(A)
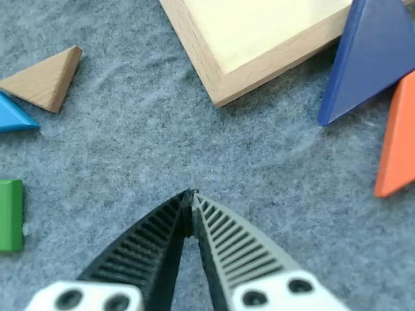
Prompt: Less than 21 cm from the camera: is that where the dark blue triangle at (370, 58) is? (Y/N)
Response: Y

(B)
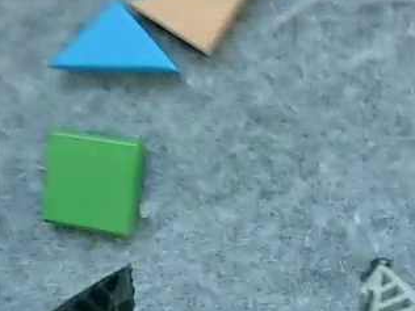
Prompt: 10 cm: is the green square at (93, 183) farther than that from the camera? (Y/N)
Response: Y

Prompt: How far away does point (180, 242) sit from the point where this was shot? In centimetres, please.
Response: 21.7 cm

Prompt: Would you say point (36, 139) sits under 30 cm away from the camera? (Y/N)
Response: Y

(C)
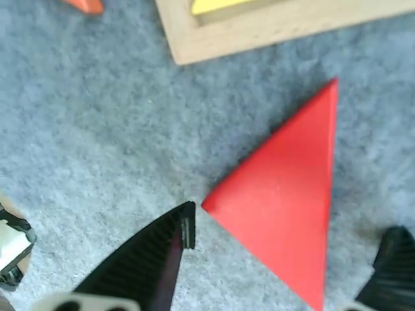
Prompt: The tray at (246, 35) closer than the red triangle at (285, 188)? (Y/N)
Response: Y

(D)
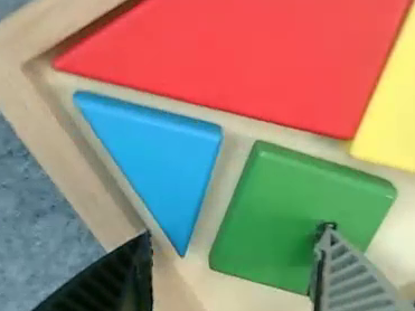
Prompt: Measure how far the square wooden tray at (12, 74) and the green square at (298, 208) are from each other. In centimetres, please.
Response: 7.1 cm

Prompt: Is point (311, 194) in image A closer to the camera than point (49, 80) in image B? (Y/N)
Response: Y

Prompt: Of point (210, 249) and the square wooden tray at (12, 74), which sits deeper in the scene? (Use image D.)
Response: Point (210, 249)

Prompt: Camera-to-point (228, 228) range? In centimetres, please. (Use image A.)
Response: 10.0 cm

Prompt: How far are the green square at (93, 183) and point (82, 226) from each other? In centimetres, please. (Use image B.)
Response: 1.7 cm

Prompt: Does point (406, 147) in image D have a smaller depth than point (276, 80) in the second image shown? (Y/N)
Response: Y

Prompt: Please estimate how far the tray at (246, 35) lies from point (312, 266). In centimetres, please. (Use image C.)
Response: 8.5 cm

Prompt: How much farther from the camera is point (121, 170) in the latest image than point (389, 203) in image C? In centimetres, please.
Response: 2.4 cm

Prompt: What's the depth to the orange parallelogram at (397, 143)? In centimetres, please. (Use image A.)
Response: 11.2 cm

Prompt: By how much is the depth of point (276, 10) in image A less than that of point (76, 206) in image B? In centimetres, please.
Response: 8.3 cm

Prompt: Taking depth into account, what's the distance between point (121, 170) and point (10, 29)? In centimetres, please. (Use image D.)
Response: 3.9 cm

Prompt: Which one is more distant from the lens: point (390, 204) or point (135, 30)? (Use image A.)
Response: Point (135, 30)

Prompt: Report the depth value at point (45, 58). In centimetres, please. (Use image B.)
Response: 22.5 cm

